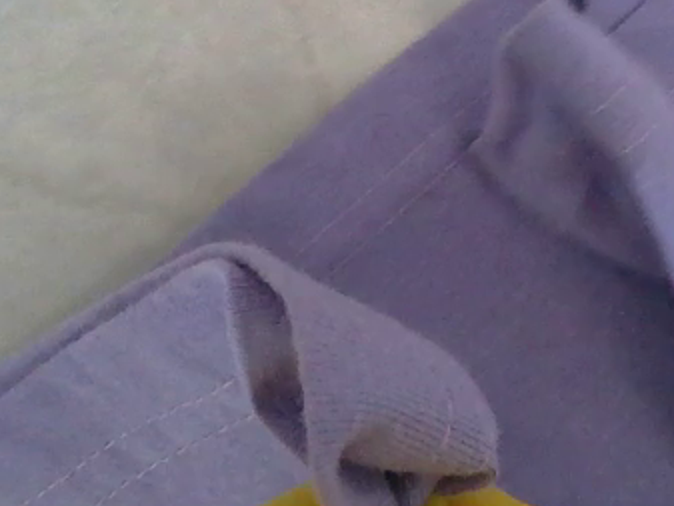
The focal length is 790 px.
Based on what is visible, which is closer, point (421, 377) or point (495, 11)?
point (421, 377)

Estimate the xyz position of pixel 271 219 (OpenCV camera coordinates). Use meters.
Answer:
(-0.011, -0.006, 0.134)

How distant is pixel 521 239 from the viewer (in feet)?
0.46

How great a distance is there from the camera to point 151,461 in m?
0.13

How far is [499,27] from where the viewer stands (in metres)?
0.14

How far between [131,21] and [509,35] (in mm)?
63

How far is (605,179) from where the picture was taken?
5.25 inches

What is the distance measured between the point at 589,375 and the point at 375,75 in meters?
0.07

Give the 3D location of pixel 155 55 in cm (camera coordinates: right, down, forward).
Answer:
(-3.0, -3.3, 13.1)

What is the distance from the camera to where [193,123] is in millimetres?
133

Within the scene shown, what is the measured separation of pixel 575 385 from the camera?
141 mm

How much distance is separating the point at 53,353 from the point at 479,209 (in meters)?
0.08

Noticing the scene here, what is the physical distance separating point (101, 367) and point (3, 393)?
2.0cm

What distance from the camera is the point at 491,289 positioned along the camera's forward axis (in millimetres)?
139

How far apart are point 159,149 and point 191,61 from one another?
0.02 meters

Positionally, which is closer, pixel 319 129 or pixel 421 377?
pixel 421 377

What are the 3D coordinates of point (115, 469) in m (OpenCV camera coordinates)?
(-0.036, 0.035, 0.131)

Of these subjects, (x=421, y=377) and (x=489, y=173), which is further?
(x=489, y=173)

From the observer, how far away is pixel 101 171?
13.3cm

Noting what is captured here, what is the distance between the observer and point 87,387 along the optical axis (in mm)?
128

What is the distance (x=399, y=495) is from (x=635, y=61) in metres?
0.09
